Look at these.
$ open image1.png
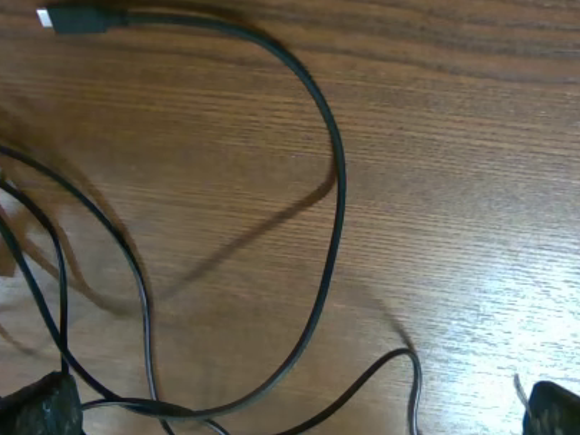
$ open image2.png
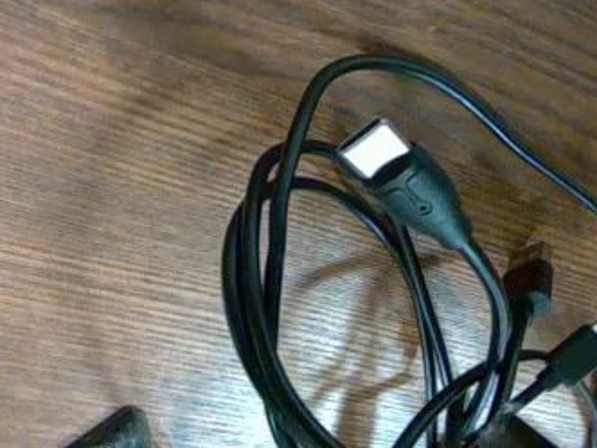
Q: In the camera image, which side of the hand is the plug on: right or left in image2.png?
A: Right
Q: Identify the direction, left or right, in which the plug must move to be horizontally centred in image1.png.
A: Right
